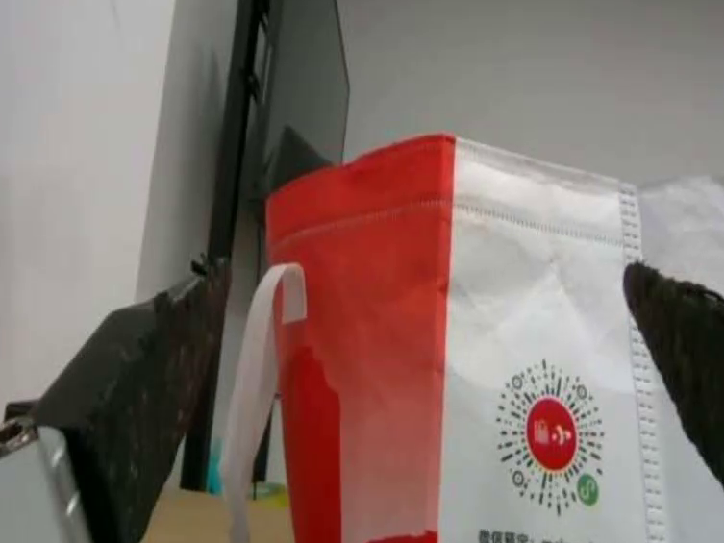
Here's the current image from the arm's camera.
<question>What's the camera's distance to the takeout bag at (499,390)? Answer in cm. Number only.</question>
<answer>19.5</answer>
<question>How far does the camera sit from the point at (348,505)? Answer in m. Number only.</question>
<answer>0.211</answer>
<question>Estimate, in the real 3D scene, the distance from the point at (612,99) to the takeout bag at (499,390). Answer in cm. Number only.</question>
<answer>333.5</answer>
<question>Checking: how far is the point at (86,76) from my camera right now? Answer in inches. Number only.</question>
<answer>36.4</answer>
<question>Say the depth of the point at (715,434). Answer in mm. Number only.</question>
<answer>86</answer>
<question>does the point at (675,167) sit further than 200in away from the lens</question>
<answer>No.</answer>
